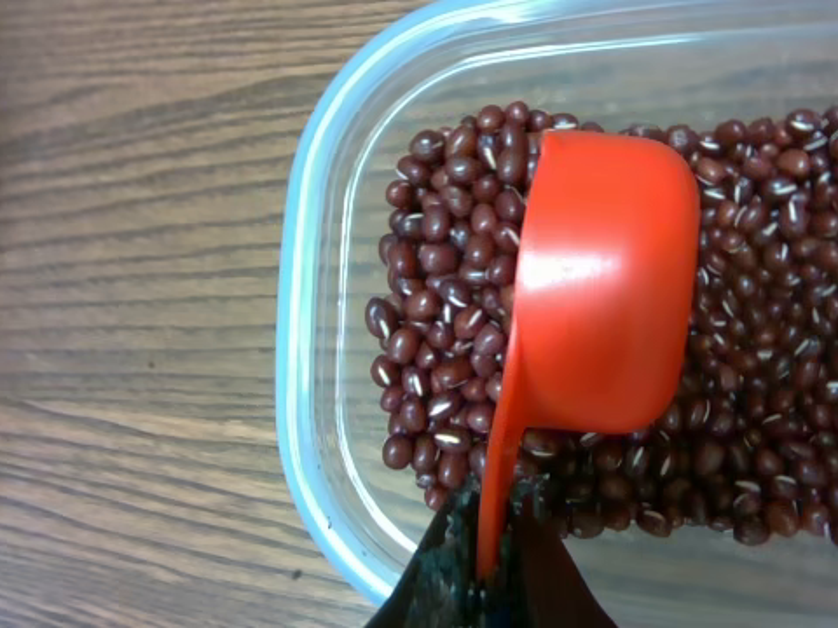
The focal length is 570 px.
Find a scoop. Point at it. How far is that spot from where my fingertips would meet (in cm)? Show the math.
Where the fingertips would meet: at (504, 519), depth ~ 9.5 cm
Scoop: at (604, 281), depth ~ 9.2 cm
Ahead = object depth - fingertip depth = 9.2 - 9.5 = -0.3 cm
Right of the fingertips ~ 1.6 cm
Down from the fingertips ~ -4.0 cm
Total distance = sqrt(ahead**2 + right**2 + down**2) = sqrt((-0.3)**2 + 1.6**2 + (-4.0)**2) = 4.3 cm
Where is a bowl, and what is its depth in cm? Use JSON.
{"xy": [624, 61], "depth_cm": 16.8}
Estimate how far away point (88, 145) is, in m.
0.208
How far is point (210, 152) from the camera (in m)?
0.197
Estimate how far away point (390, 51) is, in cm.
10.1
